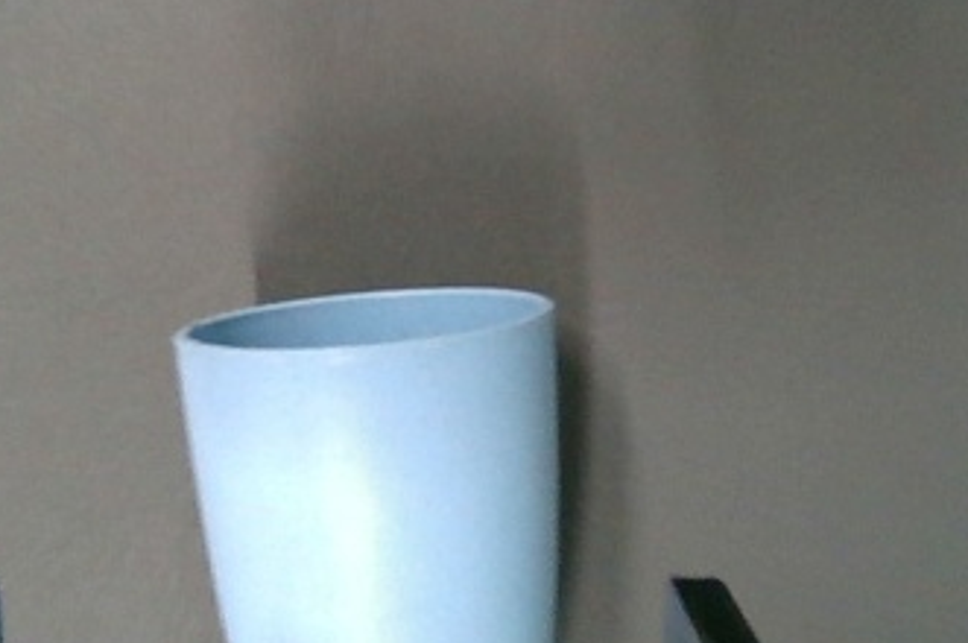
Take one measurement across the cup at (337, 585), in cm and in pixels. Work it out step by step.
Real span: about 7.1 cm
Edges: (216, 589), (555, 580)
Apparent span = sqrt((555 - 216)^2 + (589 - 580)^2) = 339 px
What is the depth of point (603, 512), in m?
0.265
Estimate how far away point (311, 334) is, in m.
0.253
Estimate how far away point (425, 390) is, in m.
0.205
